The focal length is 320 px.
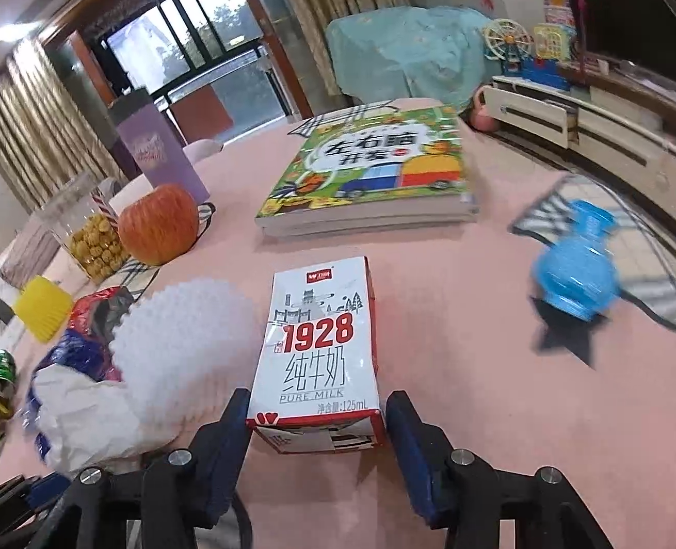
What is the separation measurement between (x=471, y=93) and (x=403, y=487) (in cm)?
175.2

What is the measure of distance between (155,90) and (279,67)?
1.85m

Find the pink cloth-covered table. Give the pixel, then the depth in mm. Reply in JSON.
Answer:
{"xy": [491, 424], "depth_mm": 100}

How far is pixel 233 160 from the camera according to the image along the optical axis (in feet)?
1.63

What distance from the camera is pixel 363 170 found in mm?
235

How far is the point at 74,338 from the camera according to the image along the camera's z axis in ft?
0.51

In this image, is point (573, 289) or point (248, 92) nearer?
point (573, 289)

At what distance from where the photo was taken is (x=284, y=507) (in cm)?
9.8

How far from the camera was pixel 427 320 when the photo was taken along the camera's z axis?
0.481ft

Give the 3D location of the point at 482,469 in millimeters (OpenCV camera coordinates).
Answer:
(35, 44, 58)

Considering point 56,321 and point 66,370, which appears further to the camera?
point 56,321

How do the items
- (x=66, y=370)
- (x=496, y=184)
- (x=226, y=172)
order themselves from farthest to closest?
(x=226, y=172)
(x=496, y=184)
(x=66, y=370)

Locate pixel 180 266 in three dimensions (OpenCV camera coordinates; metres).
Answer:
(-0.146, -0.011, 0.271)

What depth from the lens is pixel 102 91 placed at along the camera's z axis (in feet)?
5.46

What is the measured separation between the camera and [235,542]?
0.09m

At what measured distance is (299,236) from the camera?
0.779ft

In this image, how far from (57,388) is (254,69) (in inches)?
150.75

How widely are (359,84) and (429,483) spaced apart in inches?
81.94

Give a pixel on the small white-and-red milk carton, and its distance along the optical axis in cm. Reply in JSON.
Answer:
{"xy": [319, 352], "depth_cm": 10.0}
